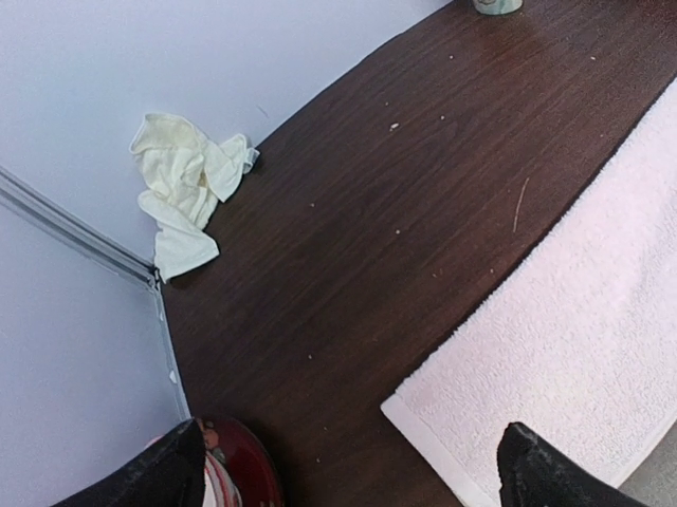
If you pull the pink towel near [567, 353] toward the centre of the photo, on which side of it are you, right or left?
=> Left
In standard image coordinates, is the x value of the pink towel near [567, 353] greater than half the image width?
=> Yes
